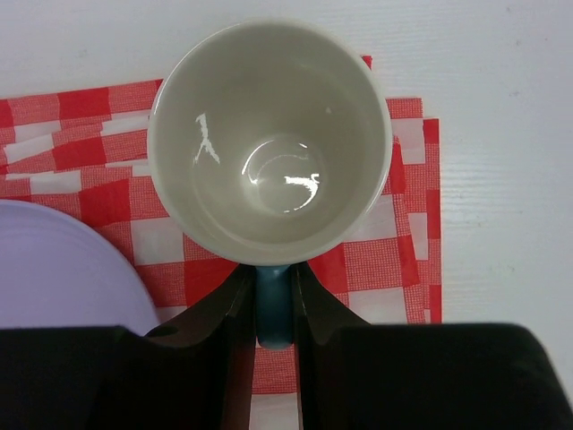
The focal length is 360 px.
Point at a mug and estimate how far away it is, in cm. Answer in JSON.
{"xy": [269, 133], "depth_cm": 16.1}
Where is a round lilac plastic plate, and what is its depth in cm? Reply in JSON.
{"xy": [64, 278], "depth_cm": 21.4}
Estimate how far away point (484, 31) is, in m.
0.219
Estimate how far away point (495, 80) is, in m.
0.218
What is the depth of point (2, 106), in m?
0.223
